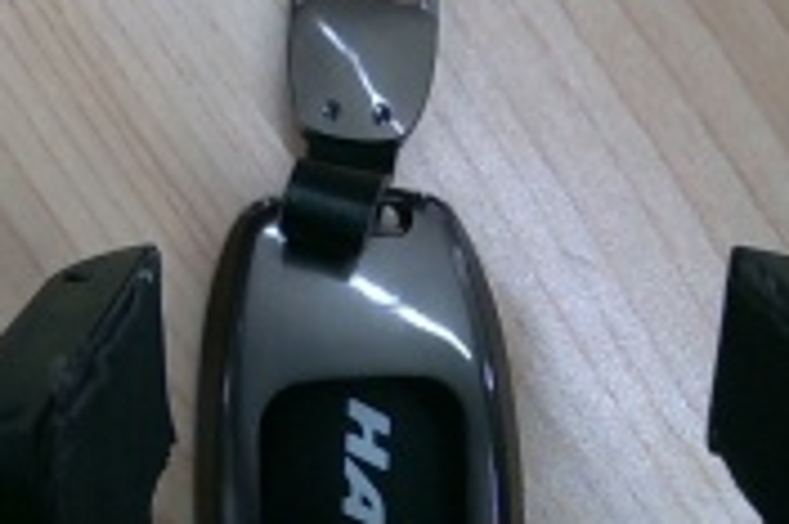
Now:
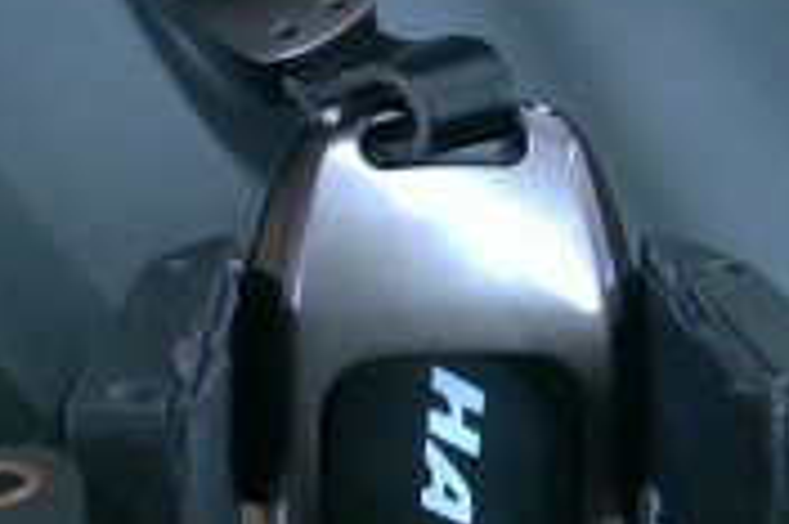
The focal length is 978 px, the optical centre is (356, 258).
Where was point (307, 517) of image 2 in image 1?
moved
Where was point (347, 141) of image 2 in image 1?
moved
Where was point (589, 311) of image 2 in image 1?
moved
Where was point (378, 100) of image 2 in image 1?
moved
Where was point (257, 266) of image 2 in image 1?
on the gripper
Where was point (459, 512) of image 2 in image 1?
moved
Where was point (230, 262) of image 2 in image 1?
on the gripper
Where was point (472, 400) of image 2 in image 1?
moved
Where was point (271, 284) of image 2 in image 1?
on the gripper
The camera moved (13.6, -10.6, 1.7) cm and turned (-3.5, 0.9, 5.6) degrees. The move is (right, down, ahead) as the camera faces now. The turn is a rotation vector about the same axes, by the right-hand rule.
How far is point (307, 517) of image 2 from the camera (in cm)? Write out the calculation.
In image 1: it moved, so can't triangulate
Depth by eye: about 8.7 cm
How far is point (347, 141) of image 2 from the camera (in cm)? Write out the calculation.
In image 1: it moved, so can't triangulate
Depth by eye: about 8.8 cm
